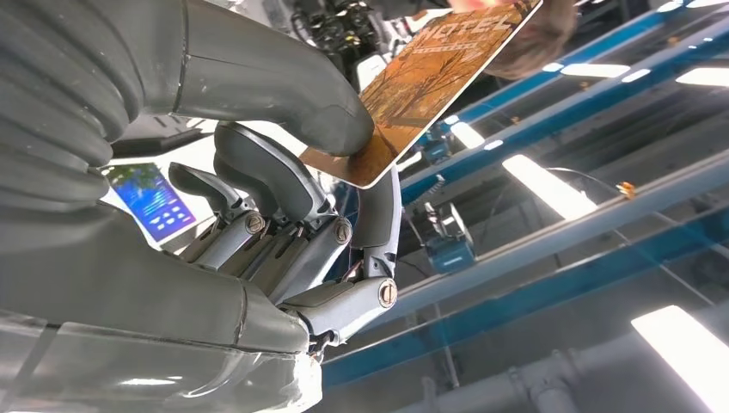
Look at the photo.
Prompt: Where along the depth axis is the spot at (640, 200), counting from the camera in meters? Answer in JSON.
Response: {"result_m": 2.34}

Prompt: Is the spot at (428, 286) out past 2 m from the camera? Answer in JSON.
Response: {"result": true}

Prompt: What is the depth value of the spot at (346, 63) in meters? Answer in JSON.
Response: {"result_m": 2.00}

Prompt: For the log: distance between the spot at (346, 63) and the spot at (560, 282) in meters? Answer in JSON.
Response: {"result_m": 1.82}

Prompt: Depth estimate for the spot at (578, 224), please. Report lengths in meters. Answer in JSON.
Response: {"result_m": 2.37}

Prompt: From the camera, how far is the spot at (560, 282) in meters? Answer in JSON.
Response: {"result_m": 2.28}

